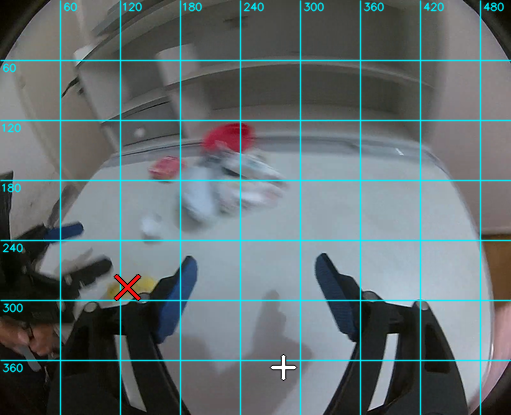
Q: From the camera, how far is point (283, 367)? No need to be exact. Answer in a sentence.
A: Point (283, 367) lies at roughly 0.12 meters from the camera.
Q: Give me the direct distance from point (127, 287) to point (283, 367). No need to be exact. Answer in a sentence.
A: Point (127, 287) and point (283, 367) are 0.18 meters apart.
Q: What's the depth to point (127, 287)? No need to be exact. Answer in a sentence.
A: The distance between the lens and point (127, 287) is 0.17 meters.
